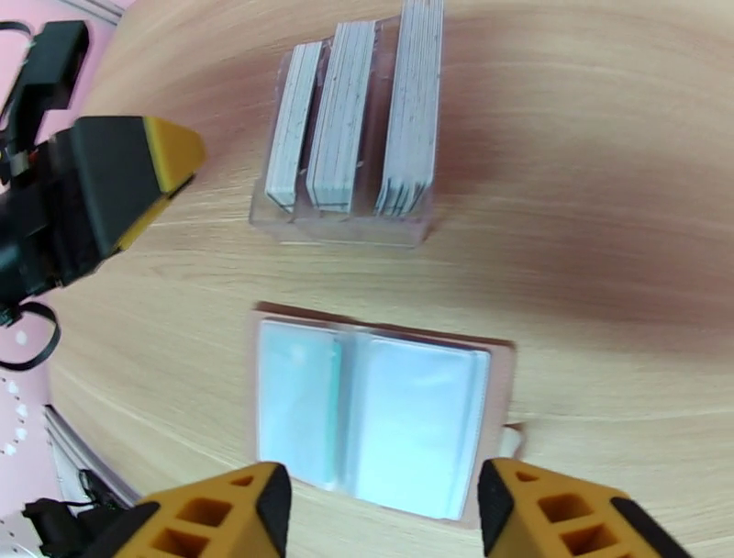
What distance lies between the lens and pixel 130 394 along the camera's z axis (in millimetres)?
301

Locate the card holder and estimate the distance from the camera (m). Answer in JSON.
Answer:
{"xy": [367, 418], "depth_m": 0.204}

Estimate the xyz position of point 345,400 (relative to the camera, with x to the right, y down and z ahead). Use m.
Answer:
(-0.019, 0.062, 0.208)

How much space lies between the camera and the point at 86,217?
4.67 inches

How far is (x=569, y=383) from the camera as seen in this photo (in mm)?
168

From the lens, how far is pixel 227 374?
0.815ft

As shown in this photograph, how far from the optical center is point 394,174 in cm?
12.1

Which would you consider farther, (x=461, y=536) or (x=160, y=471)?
(x=160, y=471)

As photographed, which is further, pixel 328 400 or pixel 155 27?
pixel 155 27

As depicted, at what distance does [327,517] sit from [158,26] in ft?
1.852

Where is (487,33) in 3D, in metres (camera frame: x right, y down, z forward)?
(0.065, -0.154, 0.187)

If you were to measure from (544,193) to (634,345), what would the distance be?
0.291 ft

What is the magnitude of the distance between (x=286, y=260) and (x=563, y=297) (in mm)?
159

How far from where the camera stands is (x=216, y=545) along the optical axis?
0.052 metres

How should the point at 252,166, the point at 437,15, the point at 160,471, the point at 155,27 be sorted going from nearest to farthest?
the point at 437,15 < the point at 252,166 < the point at 160,471 < the point at 155,27

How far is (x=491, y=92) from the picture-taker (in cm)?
18.7

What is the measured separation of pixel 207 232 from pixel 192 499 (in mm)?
230

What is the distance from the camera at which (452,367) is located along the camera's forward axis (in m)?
0.189
